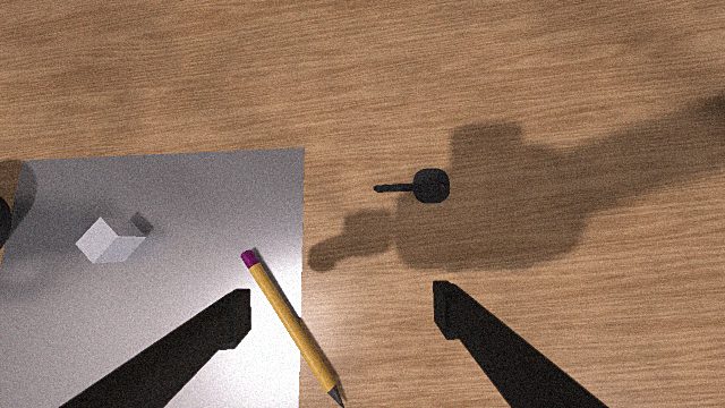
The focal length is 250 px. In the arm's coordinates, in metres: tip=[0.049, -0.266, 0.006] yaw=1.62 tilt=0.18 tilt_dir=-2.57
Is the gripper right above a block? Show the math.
Block: at (110, 240)
Where the gripper would land: (356, 285)
Offset right in the image ~ -0.180 m
Offset up in the image ~ 0.040 m
Image right, in the arm's axes = (cos(yaw), sin(yaw)) = (cos(1.62), sin(1.62)) = (-0.049, 0.999)
Image up, in the arm's axes = (-sin(yaw), cos(yaw)) = (-0.999, -0.049)
Move = offset right * image right + offset up * image up = -0.180 * (-0.049, 0.999) + 0.040 * (-0.999, -0.049) = (-0.031, -0.182) m
Target = tip + move = (0.049, -0.266) + (-0.031, -0.182) = (0.018, -0.448) m
Length of the move = sqrt((-0.031)**2 + (-0.182)**2) = 0.185 m
Lined up (within 0.02 m)? 0.185 >= 0.02, so no
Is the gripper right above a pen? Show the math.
Pen: at (291, 325)
Where the gripper would land: (356, 285)
Offset right in the image ~ -0.046 m
Offset up in the image ~ -0.026 m
Image right, in the arm's axes = (cos(yaw), sin(yaw)) = (cos(1.62), sin(1.62)) = (-0.049, 0.999)
Image up, in the arm's axes = (-sin(yaw), cos(yaw)) = (-0.999, -0.049)
Move = offset right * image right + offset up * image up = -0.046 * (-0.049, 0.999) + (-0.026) * (-0.999, -0.049) = (0.028, -0.045) m
Target = tip + move = (0.049, -0.266) + (0.028, -0.045) = (0.077, -0.311) m
Length of the move = sqrt(0.028**2 + (-0.045)**2) = 0.053 m
Lined up (within 0.02 m)? 0.053 >= 0.02, so no
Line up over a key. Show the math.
Key: at (423, 186)
Where the gripper would land: (356, 285)
Offset right in the image ~ 0.056 m
Offset up in the image ~ 0.073 m
Image right, in the arm's axes = (cos(yaw), sin(yaw)) = (cos(1.62), sin(1.62)) = (-0.049, 0.999)
Image up, in the arm's axes = (-sin(yaw), cos(yaw)) = (-0.999, -0.049)
Move = offset right * image right + offset up * image up = 0.056 * (-0.049, 0.999) + 0.073 * (-0.999, -0.049) = (-0.076, 0.052) m
Target = tip + move = (0.049, -0.266) + (-0.076, 0.052) = (-0.027, -0.214) m
Length of the move = sqrt((-0.076)**2 + 0.052**2) = 0.092 m
Lined up before moving (within 0.02 m)? 0.092 >= 0.02, so no
